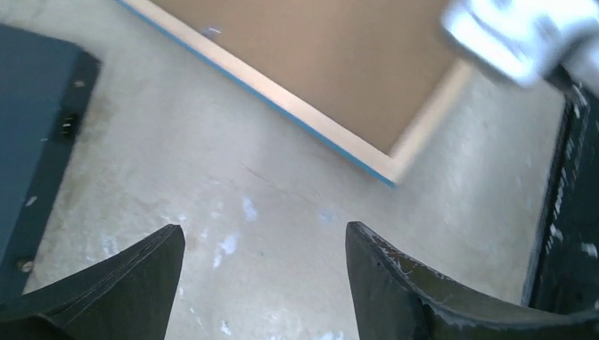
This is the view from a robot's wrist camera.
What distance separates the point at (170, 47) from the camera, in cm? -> about 37.3cm
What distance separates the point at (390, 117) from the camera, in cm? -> about 34.6cm
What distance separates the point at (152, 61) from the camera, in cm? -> about 37.2cm
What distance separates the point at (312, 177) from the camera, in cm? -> about 34.9cm
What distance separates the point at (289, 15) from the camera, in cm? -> about 36.6cm
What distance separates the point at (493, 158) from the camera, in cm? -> about 34.1cm
